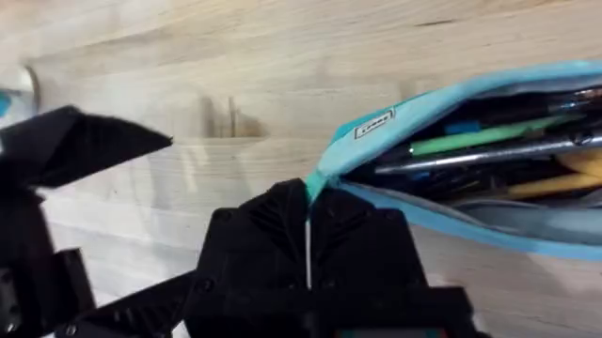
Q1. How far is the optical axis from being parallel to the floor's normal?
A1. 29°

